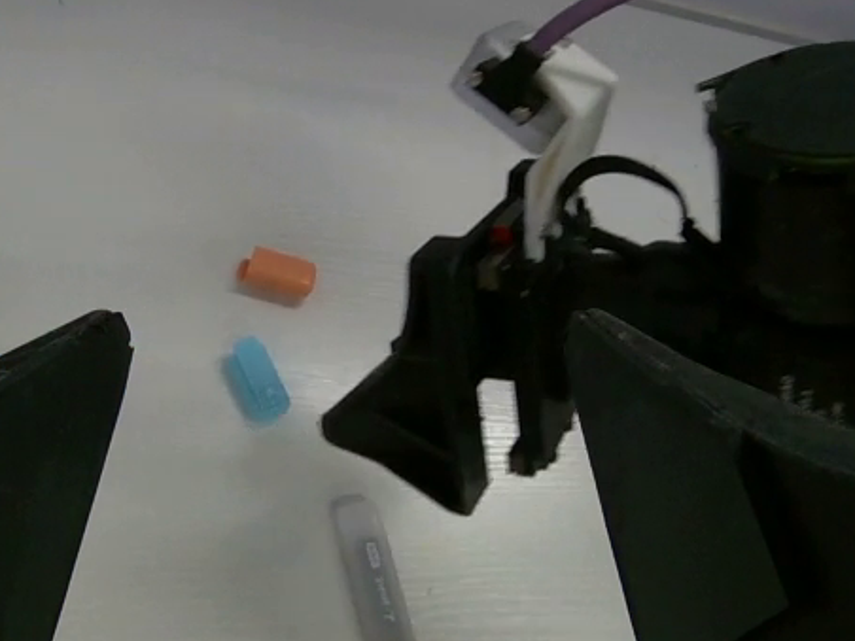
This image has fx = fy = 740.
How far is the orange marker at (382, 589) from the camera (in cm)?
37.8
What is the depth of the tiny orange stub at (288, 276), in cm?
43.0
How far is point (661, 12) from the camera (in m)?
0.703
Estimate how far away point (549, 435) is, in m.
0.265
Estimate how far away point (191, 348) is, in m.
0.411
